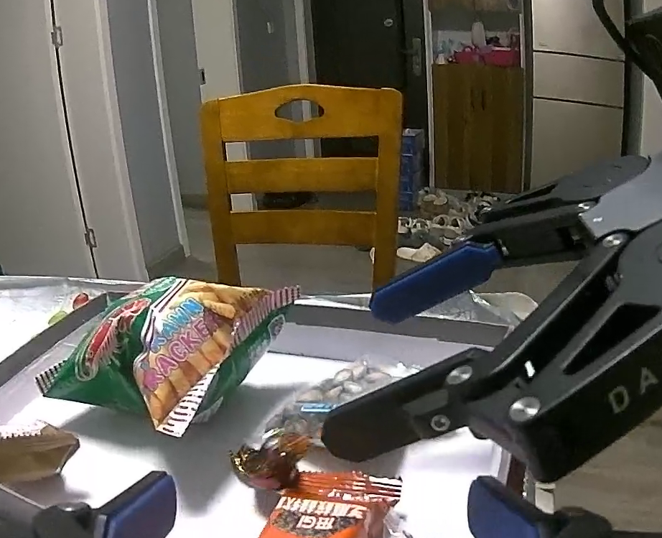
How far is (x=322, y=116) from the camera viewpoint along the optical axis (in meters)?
1.062

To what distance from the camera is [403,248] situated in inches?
104.33

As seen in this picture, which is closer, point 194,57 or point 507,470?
point 507,470

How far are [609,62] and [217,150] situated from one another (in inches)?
105.19

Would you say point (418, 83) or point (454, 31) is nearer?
point (454, 31)

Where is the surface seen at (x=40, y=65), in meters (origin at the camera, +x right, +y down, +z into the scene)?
(-1.334, -1.009, 2.120)

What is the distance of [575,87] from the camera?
2824mm

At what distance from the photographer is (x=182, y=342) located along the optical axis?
0.243 meters

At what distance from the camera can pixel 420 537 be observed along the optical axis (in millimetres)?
196

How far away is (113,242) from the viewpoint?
96.21 inches

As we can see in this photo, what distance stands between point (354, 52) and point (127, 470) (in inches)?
158.49

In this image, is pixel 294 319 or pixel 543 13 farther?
pixel 543 13

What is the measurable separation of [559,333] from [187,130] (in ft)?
10.906

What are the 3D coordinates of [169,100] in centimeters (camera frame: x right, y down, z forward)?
(-93.7, -101.8, 295.7)

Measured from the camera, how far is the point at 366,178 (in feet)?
3.471

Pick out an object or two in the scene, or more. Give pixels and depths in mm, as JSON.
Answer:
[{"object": "nut bag", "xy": [343, 383], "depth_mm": 279}, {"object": "candy", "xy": [269, 457], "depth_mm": 213}, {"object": "orange packet", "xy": [316, 536], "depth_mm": 180}]

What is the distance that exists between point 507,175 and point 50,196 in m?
2.679

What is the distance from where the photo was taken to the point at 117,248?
96.60 inches
